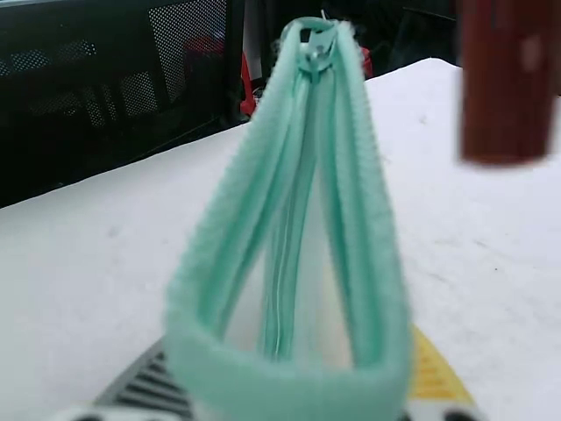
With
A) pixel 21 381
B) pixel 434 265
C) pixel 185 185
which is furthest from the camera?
pixel 185 185

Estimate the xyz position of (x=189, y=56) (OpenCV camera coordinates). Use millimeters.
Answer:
(-132, -222, 576)

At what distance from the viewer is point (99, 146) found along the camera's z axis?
0.59 metres

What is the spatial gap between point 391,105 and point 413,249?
0.29 metres

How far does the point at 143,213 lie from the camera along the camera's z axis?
409 millimetres

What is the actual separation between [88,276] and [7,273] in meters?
0.08

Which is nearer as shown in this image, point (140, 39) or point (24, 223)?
point (24, 223)

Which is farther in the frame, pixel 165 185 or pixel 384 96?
pixel 384 96

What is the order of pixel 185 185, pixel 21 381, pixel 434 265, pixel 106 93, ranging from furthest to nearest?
pixel 106 93 → pixel 185 185 → pixel 434 265 → pixel 21 381

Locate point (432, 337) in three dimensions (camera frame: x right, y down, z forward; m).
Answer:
(0.108, 0.091, 0.284)

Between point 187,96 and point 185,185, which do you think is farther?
point 187,96

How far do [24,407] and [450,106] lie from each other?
57.0cm

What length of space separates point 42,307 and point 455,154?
0.44m

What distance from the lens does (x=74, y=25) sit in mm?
450

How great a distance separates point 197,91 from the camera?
0.63 m

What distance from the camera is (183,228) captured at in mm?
388

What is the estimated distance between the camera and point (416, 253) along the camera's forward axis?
0.35 meters

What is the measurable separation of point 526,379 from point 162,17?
1.751 feet

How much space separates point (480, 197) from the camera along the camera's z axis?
39.9 centimetres

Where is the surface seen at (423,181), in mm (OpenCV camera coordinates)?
(153, -31, 425)

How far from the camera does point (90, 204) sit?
1.389 feet

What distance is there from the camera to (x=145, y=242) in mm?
376

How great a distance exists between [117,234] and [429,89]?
48.7 centimetres
